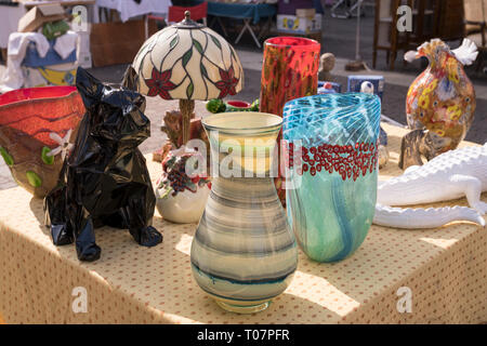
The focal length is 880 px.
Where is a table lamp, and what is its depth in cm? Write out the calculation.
Pixel: (187, 67)
Opposite edges: (133, 62), (242, 71)
Size in the image = √((242 - 133)² + (71 - 62)²) = 109 px
Actual size ≈ 20.9 cm
Distance from the camera = focal length × actual size / size in the image = 880 × 20.9 / 109 = 168.7 cm
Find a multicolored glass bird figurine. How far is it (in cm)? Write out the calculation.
Pixel: (438, 102)
Opposite edges: (422, 163), (464, 39)
Size in the image = √((464 - 422)² + (163 - 39)²) = 131 px
Actual size ≈ 30.2 cm
Distance from the camera = focal length × actual size / size in the image = 880 × 30.2 / 131 = 202.9 cm
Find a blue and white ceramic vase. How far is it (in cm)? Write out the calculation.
Pixel: (242, 216)
Opposite edges: (242, 112), (245, 311)
Size in the image = √((245 - 242)² + (311 - 112)²) = 199 px
Actual size ≈ 30.9 cm
Distance from the camera = focal length × actual size / size in the image = 880 × 30.9 / 199 = 136.6 cm
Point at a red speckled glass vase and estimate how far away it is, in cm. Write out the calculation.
Pixel: (288, 78)
Opposite edges: (281, 201), (294, 37)
Size in the image = √((294 - 281)² + (201 - 37)²) = 165 px
Actual size ≈ 31.7 cm
Distance from the camera = focal length × actual size / size in the image = 880 × 31.7 / 165 = 169.1 cm
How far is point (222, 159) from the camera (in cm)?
135.2
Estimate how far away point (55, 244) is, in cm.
161.1
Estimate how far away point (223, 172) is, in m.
1.363
